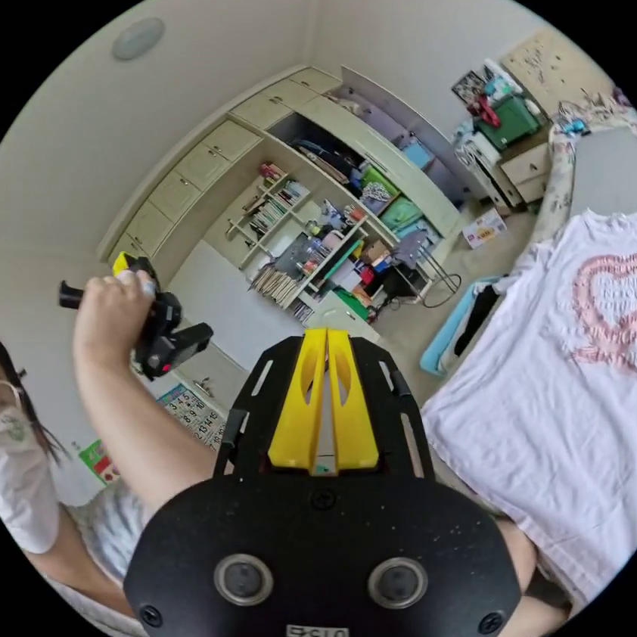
Operator: Which of these is closer to the viewer: the spot at pixel (x=176, y=391) or the spot at pixel (x=433, y=200)?
Robot: The spot at pixel (x=176, y=391).
Operator: Please estimate how far the spot at pixel (x=176, y=391) lies from the spot at pixel (x=375, y=240).
Robot: Around 2.23 meters.
Operator: Depth of the spot at pixel (x=375, y=240) from the viewer?
Robot: Around 2.06 meters.
Operator: Which is at less depth: the spot at pixel (x=490, y=371) or the spot at pixel (x=312, y=306)?
Robot: The spot at pixel (x=490, y=371).
Operator: What distance is the spot at pixel (x=495, y=222) from the camera at?
Robot: Around 1.28 meters.
